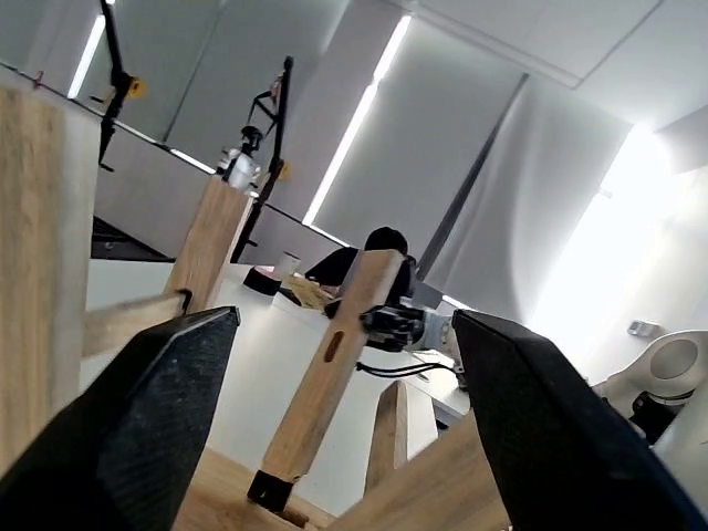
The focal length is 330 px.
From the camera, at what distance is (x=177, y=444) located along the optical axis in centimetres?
6.7

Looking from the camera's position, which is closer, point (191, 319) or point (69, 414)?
point (69, 414)

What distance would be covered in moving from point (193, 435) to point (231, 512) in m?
0.23

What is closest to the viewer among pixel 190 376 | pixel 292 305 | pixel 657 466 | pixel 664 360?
pixel 657 466

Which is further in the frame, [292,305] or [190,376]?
[292,305]

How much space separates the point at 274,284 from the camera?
0.92 metres

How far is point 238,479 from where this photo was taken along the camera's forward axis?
284 mm

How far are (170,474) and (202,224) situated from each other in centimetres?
22.2

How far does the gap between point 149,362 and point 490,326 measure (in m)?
0.07

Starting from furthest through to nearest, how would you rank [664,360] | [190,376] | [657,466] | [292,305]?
[292,305]
[664,360]
[190,376]
[657,466]

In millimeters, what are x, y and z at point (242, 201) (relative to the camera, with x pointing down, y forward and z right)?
(-66, 253, -84)

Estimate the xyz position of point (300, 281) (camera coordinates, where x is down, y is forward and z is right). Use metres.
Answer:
(-0.023, 1.062, -0.173)

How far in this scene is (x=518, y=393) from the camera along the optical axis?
6.6 centimetres

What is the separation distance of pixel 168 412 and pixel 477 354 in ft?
0.23

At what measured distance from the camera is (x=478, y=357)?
0.08 m

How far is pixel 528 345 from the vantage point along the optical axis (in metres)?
0.07

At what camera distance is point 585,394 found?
58 millimetres

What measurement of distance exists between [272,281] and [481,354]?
86.9 cm

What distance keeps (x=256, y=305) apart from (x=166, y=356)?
774 mm

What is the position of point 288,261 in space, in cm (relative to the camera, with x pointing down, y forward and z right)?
(-8.8, 108.2, -21.5)

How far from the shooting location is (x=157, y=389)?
0.06 meters

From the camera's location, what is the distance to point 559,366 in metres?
0.06
